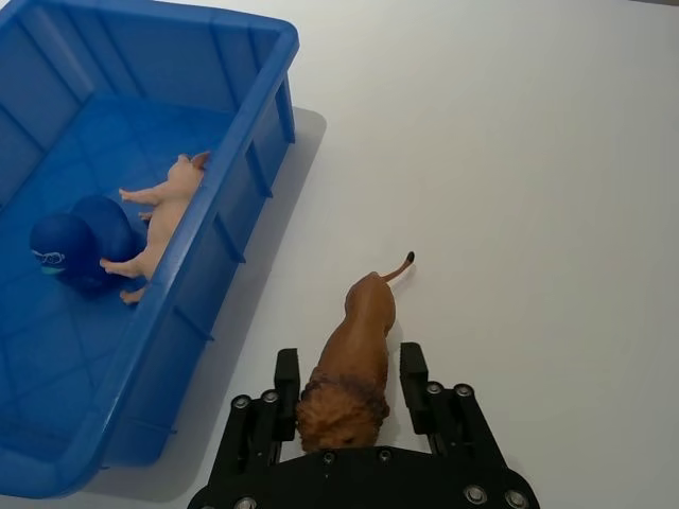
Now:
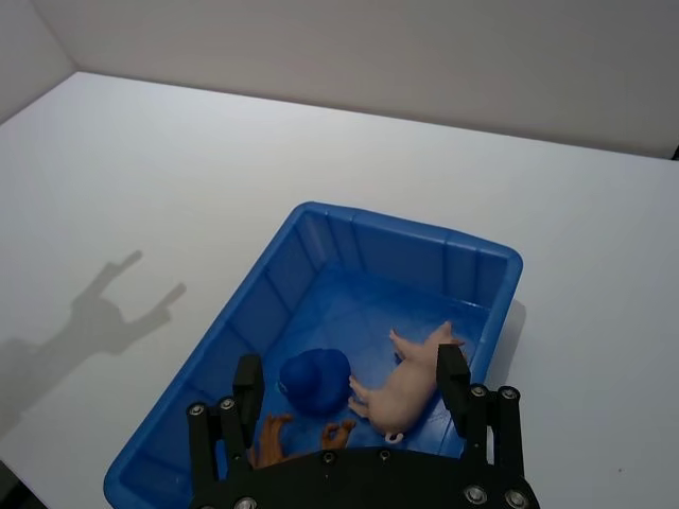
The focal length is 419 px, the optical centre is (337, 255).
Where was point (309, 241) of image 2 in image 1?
[53, 51]
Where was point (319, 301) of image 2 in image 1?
[85, 135]
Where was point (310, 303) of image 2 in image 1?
[72, 139]
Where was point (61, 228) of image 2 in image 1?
out of view
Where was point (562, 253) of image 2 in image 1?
[366, 65]
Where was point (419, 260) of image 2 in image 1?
[193, 60]
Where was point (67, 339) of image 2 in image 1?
out of view
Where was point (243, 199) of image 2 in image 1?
out of view
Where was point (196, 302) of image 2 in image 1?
out of view
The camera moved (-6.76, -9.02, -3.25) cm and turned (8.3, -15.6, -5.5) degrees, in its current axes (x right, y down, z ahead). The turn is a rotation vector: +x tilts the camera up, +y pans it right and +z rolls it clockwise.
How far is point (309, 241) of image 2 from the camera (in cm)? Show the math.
Match in image 1: (53, 51)
Lens distortion: small
With the camera's turn undone = (53, 51) rotated by (-8.3, 15.6, 5.5) degrees = (221, 124)
Shift in y = 124 − 241 = -117 px
Pixels from centre = 124 − 255 = -131 px
Depth = (focal length × move down − pixels from centre × move ahead) / shift = (419 × (-9.02) − (-131) × (-3.25)) / (-117) = (-3779.38 − 425.75) / (-117) = -4205.13 / (-117) = 35.9 cm
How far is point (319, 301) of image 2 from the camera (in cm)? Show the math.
Match in image 1: (85, 135)
Lens distortion: small
With the camera's turn undone = (85, 135) rotated by (-8.3, 15.6, 5.5) degrees = (234, 193)
Shift in y = 193 − 301 = -108 px
Pixels from centre = 193 − 255 = -62 px
Depth = (focal length × move down − pixels from centre × move ahead) / shift = (419 × (-9.02) − (-62) × (-3.25)) / (-108) = (-3779.38 − 201.5) / (-108) = -3980.88 / (-108) = 36.9 cm
